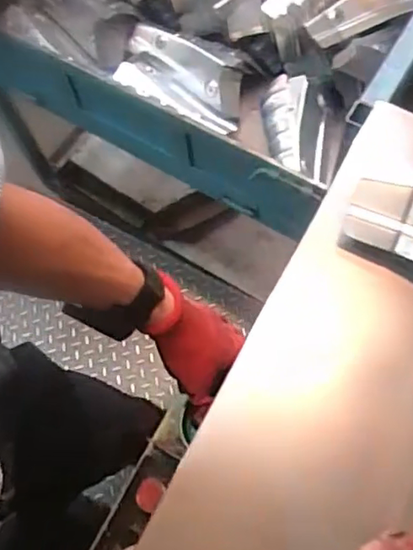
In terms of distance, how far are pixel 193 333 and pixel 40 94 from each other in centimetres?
95.5

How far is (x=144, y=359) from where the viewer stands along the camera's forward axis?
55.7 cm

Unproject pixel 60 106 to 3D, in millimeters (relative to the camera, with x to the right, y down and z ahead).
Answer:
(-329, -381, 1255)

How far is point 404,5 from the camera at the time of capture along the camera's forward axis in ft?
3.714

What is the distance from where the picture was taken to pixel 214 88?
123.2cm

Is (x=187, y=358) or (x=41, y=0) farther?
(x=41, y=0)

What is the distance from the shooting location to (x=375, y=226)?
0.584 m

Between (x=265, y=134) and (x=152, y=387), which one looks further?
(x=265, y=134)

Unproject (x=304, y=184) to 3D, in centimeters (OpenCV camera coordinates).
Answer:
(17.0, -15.8, 96.2)

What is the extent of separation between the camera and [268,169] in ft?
3.233

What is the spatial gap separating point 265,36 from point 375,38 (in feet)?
0.812

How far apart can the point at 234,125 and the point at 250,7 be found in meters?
0.303

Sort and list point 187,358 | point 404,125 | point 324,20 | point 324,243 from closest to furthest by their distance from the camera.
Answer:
point 187,358 < point 324,243 < point 404,125 < point 324,20

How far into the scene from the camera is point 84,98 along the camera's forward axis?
1.169 meters

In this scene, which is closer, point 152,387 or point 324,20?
point 152,387

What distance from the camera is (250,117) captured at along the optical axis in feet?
4.094

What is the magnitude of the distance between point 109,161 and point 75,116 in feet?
2.111

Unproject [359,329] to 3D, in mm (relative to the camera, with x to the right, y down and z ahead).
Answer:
(163, 57, 609)

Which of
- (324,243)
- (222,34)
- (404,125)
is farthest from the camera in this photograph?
(222,34)

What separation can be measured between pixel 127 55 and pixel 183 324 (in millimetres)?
984

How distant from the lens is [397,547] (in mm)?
470

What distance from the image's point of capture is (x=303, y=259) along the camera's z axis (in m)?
0.618

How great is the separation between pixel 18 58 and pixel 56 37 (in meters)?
0.166
